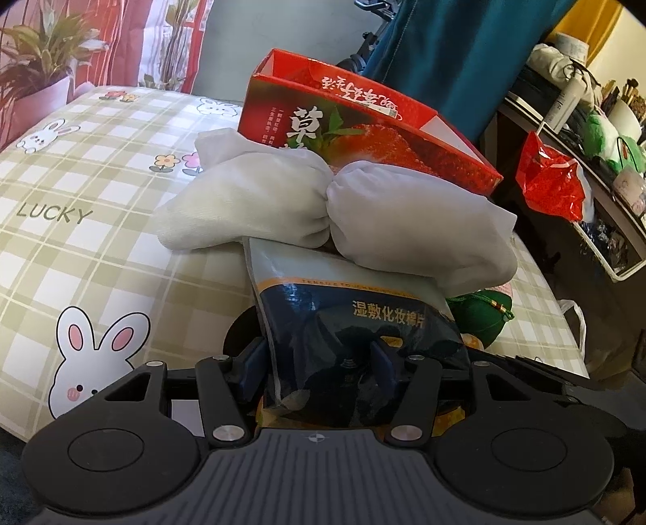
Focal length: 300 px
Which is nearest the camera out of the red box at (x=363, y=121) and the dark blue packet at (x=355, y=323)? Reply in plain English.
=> Of the red box at (x=363, y=121) and the dark blue packet at (x=355, y=323), the camera is closer to the dark blue packet.
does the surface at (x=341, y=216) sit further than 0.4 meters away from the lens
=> no
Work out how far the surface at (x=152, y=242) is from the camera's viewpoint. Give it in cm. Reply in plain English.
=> The range from the camera to the surface at (x=152, y=242) is 22 centimeters.
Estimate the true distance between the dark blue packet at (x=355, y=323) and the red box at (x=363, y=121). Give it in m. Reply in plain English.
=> distance from the dark blue packet at (x=355, y=323) to the red box at (x=363, y=121) is roughly 0.20 meters
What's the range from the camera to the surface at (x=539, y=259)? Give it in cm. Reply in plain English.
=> The surface at (x=539, y=259) is at a depth of 78 centimeters.
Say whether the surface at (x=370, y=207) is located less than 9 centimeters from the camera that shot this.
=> no
